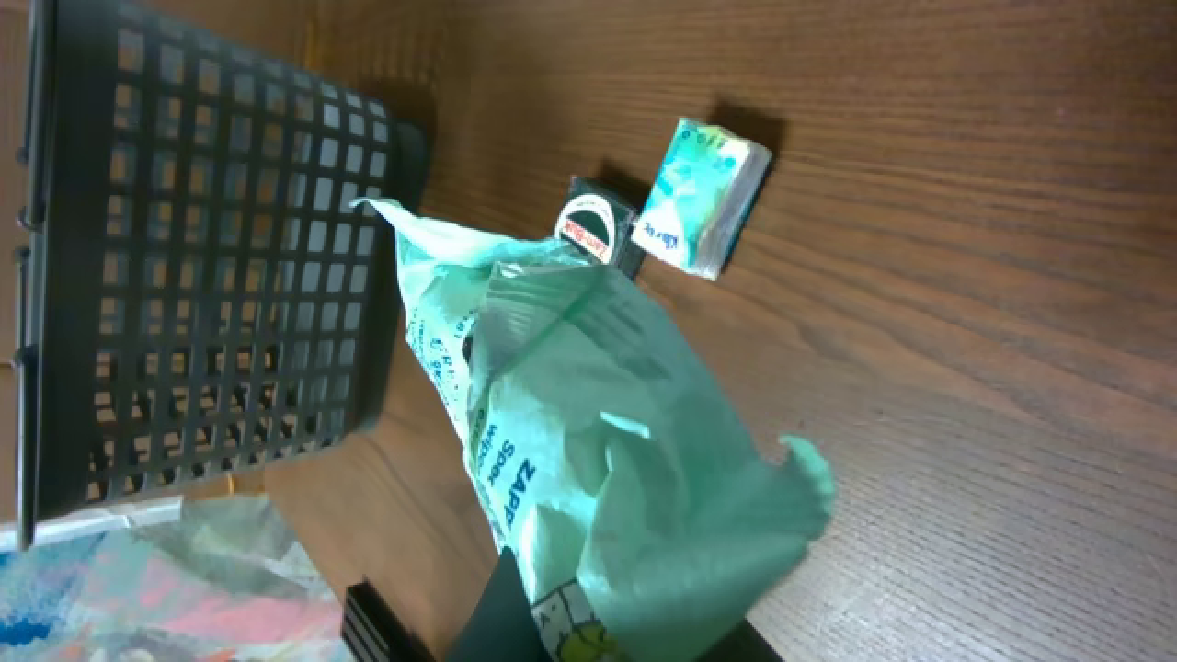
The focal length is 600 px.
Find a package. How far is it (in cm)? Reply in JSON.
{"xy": [701, 199], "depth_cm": 30.5}
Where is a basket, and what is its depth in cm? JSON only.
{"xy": [210, 304], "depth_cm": 46.1}
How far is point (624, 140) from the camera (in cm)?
38.7
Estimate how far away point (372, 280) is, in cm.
55.9
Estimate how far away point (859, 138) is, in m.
0.280
